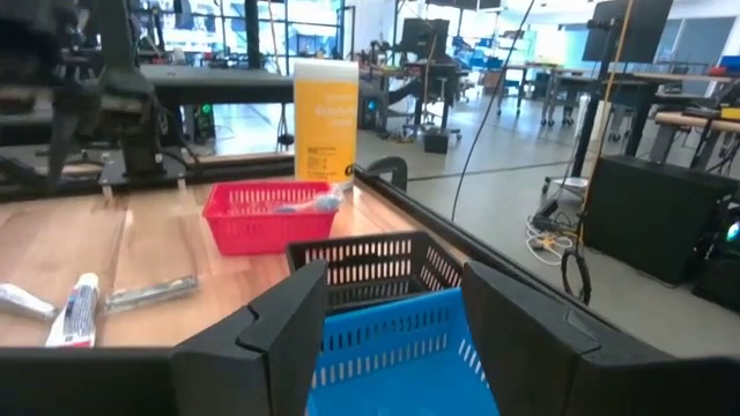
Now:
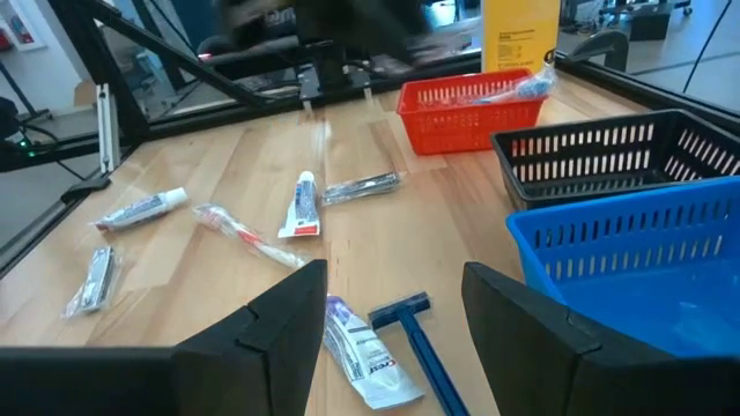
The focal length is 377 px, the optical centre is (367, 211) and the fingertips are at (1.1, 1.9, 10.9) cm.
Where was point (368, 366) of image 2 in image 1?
out of view
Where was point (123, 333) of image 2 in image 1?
out of view
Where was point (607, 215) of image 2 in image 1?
[366, 323]
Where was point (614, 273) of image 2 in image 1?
[377, 370]
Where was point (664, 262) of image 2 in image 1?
[412, 357]
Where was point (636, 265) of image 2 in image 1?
[393, 361]
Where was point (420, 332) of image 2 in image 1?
out of view
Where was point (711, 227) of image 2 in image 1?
[438, 327]
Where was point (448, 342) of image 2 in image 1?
out of view
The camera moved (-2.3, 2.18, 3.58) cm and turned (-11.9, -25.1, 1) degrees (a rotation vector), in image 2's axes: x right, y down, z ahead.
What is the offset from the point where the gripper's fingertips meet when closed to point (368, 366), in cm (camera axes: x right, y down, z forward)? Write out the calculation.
Same point in image 1: out of view, so can't triangulate
Depth by eye ≈ 20.5 cm
Right of the camera = (x − centre x) × depth ÷ focal length = (368 − 367) × 20.5 ÷ 377 = 0.1 cm
Down from the camera = (y − centre y) × depth ÷ focal length = (366 − 211) × 20.5 ÷ 377 = 8.4 cm
Offset = (right, down, depth) − fingertips = (0.1, 8.4, 20.5) − (1.1, 1.9, 10.9) = (-1.0, 6.5, 9.6) cm
Between the fingers? no
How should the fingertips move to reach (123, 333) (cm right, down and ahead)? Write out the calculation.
Same point in image 1: out of view, so can't triangulate
Depth by eye ≈ 27.8 cm
Right of the camera ≈ -18.2 cm
Down from the camera ≈ 9.1 cm
Offset = (right, down, depth) − fingertips = (-18.2, 9.1, 27.8) − (1.1, 1.9, 10.9) = (-19.3, 7.2, 16.9) cm
Between the fingers? no
